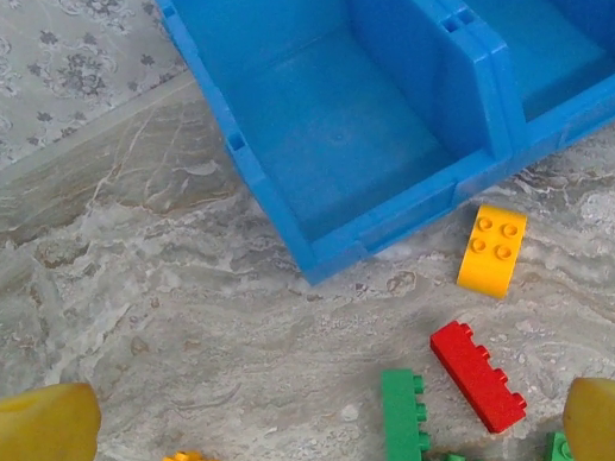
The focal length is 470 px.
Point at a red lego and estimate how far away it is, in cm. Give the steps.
Location: (481, 383)
Edge pixels: (459, 389), (490, 367)
Apparent size = sqrt((490 - 459)^2 + (389 - 367)^2) = 38 px
Real size ≈ 2.3 cm
Distance from the camera = focal length * real size / apparent size = 470 * 2.3 / 38 = 28.4 cm
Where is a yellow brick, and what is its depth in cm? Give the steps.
Location: (497, 234)
Edge pixels: (480, 291), (505, 210)
Apparent size = sqrt((505 - 480)^2 + (291 - 210)^2) = 85 px
Real size ≈ 5.8 cm
Distance from the camera = focal length * real size / apparent size = 470 * 5.8 / 85 = 32.1 cm
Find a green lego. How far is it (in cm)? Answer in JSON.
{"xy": [407, 442], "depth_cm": 26.0}
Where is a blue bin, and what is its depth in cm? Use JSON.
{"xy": [381, 82], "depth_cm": 39.9}
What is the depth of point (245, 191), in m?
0.39
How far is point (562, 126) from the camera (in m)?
0.29
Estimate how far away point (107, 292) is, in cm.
37.7
